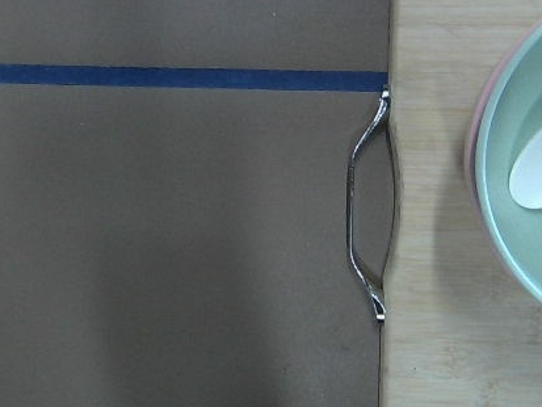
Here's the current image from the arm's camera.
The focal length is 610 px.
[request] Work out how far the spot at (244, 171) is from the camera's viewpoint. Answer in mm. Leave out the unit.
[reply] 310
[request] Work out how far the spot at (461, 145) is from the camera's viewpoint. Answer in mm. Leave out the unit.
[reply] 289
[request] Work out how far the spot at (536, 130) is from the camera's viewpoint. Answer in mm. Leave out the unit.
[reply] 261
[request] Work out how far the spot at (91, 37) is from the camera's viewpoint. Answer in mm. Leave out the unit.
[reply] 303
